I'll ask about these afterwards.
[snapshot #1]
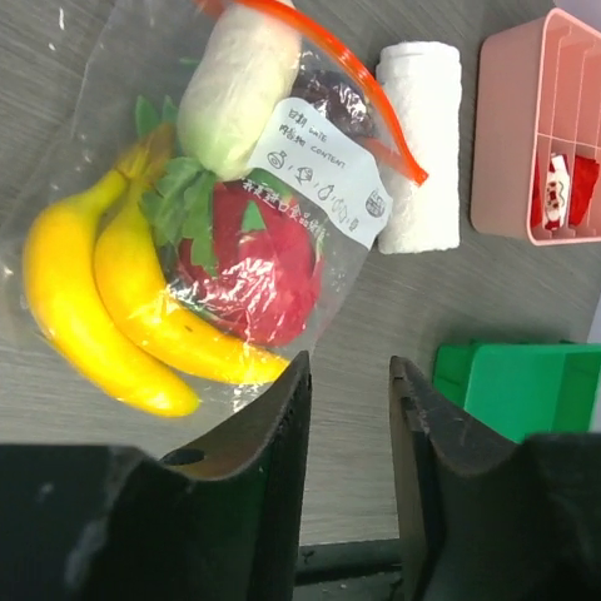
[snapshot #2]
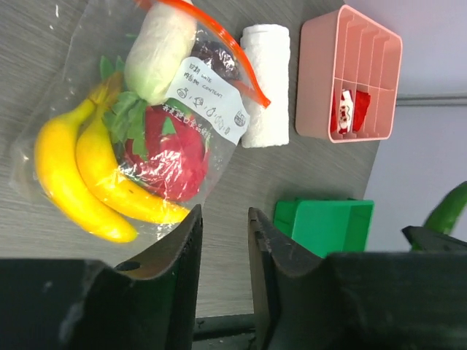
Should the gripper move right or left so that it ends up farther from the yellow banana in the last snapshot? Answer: right
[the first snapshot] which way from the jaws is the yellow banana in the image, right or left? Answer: left
